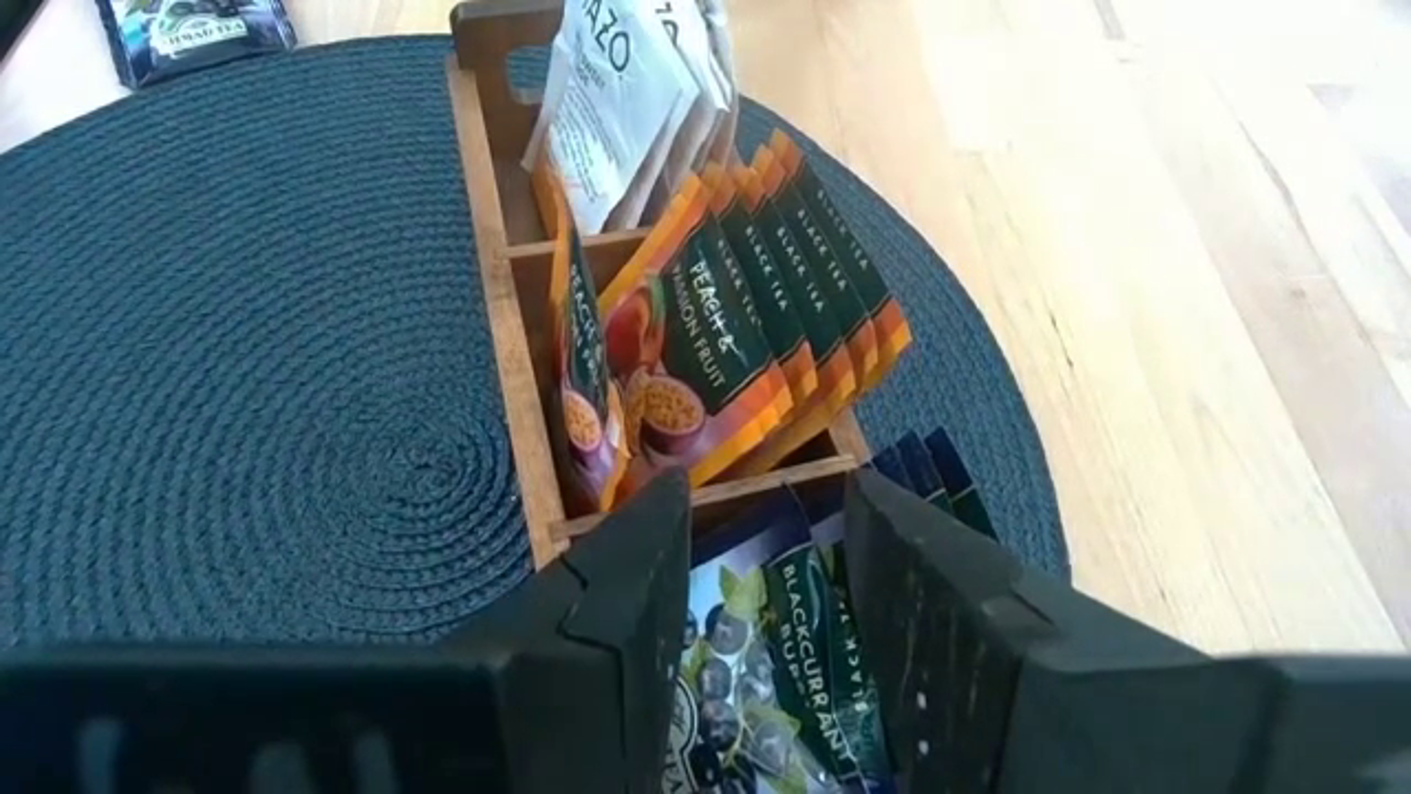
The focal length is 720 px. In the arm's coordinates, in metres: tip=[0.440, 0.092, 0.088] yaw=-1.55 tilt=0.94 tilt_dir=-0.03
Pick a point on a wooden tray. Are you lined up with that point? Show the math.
Wooden tray: pixel (488, 106)
Going straight down, the gripper lands at: (742, 615)
Offset right in the image ~ -0.075 m
Offset up in the image ~ 0.147 m
Image right, in the arm's axes = (cos(yaw), sin(yaw)) = (cos(-1.55), sin(-1.55)) = (0.021, -1.000)
Image up, in the arm's axes = (-sin(yaw), cos(yaw)) = (1.000, 0.021)
Move = offset right * image right + offset up * image up = -0.075 * (0.021, -1.000) + 0.147 * (1.000, 0.021) = (0.145, 0.078) m
Target = tip + move = (0.440, 0.092) + (0.145, 0.078) = (0.585, 0.170) m
Distance to move = sqrt(0.145**2 + 0.078**2) = 0.165 m
Lined up (within 0.02 m)? 0.165 >= 0.02, so no
